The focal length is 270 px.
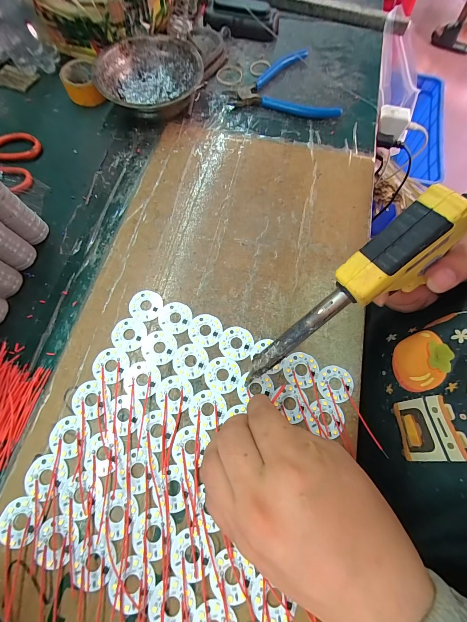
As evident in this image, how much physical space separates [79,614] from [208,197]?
0.361 meters

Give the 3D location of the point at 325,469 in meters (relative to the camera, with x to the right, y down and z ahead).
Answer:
(0.047, 0.081, 0.137)

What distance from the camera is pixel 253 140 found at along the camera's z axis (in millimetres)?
341

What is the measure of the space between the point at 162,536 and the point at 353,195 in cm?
36.8

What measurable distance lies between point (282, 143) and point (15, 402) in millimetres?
389

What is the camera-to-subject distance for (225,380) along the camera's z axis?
0.766ft

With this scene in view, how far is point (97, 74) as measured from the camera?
0.327 metres

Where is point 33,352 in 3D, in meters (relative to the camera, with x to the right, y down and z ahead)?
(-0.178, 0.037, 0.244)

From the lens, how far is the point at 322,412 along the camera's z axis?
0.734 ft

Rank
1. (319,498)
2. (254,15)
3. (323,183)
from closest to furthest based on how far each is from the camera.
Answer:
(319,498) → (323,183) → (254,15)

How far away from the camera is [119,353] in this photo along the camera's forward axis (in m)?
0.240

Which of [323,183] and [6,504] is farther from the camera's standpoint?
[323,183]

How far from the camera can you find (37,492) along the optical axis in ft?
0.659

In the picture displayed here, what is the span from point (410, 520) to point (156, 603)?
0.617 feet

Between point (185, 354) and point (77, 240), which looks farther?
point (77, 240)

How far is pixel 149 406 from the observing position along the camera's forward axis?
22.5cm

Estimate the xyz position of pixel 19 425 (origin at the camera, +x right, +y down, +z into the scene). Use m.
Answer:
(-0.174, 0.093, 0.220)

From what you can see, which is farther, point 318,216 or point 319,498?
point 318,216

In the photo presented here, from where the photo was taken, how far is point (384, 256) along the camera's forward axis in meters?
0.168

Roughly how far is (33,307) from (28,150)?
0.200 metres

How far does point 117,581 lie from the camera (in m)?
0.182

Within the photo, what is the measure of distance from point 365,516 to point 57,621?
0.214 metres

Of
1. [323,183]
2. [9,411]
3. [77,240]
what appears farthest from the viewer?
[323,183]
